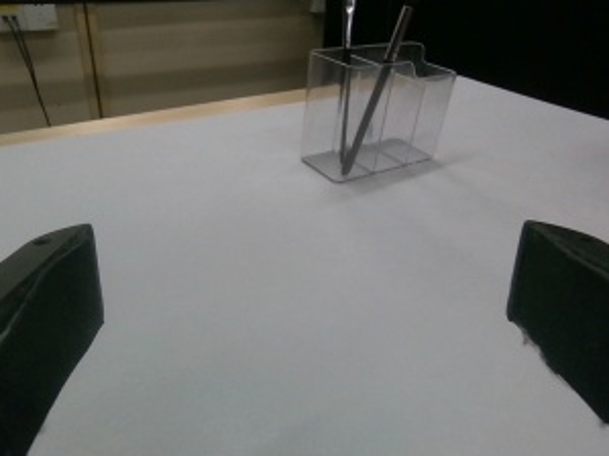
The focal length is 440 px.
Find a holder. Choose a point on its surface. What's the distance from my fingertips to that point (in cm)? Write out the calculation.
Where the fingertips would meet: pixel (298, 241), depth ≈ 11.4 cm
Holder: pixel (375, 102), depth ≈ 35.8 cm
Forward = object depth - fingertip depth = 35.8 - 11.4 = 24.4 cm
Right of the fingertips ≈ 8.3 cm
Down from the fingertips ≈ -9.6 cm
Straight-line distance = √(forward² + right² + down²) = √(24.4² + 8.3² + (-9.6)²) = 27.5 cm
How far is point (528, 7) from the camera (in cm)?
105.9
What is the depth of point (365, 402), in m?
0.204
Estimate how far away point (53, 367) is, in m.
0.074
